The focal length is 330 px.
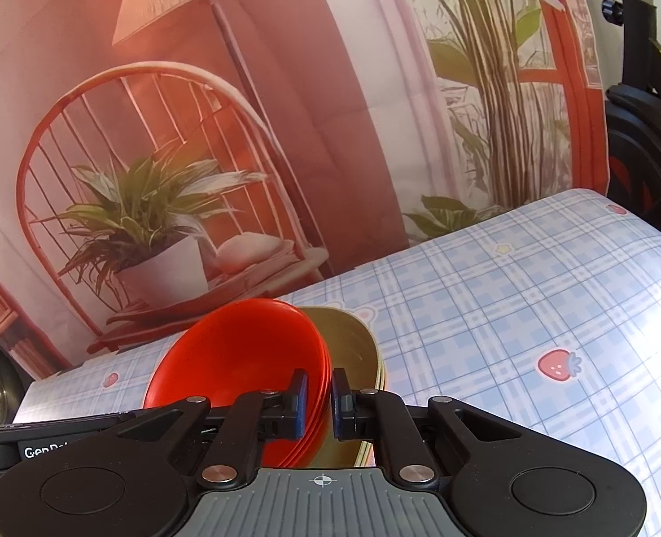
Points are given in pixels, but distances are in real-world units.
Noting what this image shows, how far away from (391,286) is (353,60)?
0.25m

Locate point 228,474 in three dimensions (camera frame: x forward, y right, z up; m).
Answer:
(0.052, -0.019, -0.038)

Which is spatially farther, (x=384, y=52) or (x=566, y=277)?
(x=384, y=52)

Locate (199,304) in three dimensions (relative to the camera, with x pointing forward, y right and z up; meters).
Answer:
(0.467, -0.193, -0.052)

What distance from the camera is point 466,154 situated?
0.40 meters

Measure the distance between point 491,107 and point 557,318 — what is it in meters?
0.29

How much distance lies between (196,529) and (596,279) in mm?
295

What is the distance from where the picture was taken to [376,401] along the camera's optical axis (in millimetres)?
92

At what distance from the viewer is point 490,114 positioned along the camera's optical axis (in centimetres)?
36.4

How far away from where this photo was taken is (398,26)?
11.83 inches

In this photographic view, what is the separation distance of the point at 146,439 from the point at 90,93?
0.41 metres

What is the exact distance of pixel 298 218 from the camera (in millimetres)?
436

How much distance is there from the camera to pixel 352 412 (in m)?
0.09

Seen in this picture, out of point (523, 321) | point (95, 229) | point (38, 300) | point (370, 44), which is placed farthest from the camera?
point (38, 300)

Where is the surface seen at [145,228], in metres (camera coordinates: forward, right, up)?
(0.393, -0.242, 0.057)

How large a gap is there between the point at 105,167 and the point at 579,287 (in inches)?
20.21

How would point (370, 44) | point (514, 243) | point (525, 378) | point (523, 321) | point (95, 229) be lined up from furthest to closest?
1. point (95, 229)
2. point (370, 44)
3. point (514, 243)
4. point (523, 321)
5. point (525, 378)

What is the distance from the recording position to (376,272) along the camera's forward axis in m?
0.33

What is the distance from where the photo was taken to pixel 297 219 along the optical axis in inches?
17.14

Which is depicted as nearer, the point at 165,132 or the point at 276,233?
the point at 165,132

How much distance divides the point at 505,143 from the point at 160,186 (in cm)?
45.0

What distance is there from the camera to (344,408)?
3.78 inches
